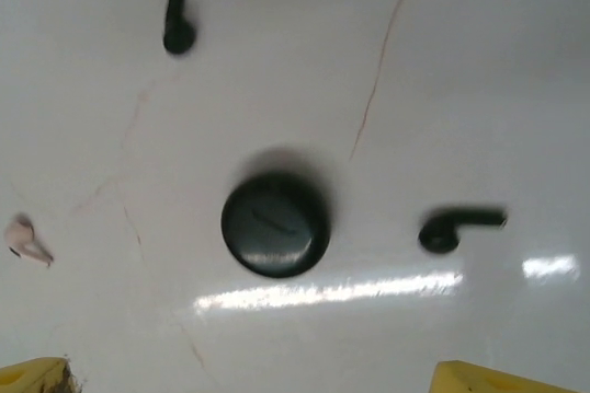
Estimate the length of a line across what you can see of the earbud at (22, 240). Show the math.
Real size: about 2.6 cm
Endpoints: (12, 223), (35, 261)
Size in pixels = sqrt((35 - 12)^2 + (261 - 223)^2) = 44 px
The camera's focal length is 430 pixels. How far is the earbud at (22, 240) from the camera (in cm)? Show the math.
Depth = focal length * real size / size in pixels = 430 * 2.6 / 44 = 25.4 cm
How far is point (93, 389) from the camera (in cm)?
29.3
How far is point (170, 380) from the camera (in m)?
0.265
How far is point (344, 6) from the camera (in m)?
0.164
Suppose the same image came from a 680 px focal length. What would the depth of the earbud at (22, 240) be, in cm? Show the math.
Depth = focal length * real size / size in pixels = 680 * 2.6 / 44 = 40.2 cm
